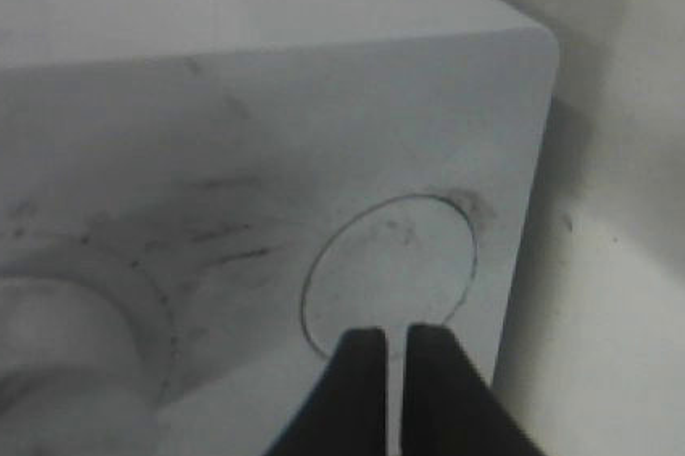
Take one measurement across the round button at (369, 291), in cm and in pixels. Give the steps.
Real size ≈ 3.5 cm
Endpoints: (306, 336), (468, 222)
Size in pixels = √((468 - 306)² + (336 - 222)²) = 198 px
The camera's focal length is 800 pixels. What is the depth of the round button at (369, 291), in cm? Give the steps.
Depth = focal length · real size / size in pixels = 800 · 3.5 / 198 = 14.1 cm
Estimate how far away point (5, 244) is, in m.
0.105
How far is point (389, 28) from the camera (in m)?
0.125
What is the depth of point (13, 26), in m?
0.106
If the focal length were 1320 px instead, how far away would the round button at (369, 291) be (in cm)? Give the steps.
Depth = focal length · real size / size in pixels = 1320 · 3.5 / 198 = 23.3 cm
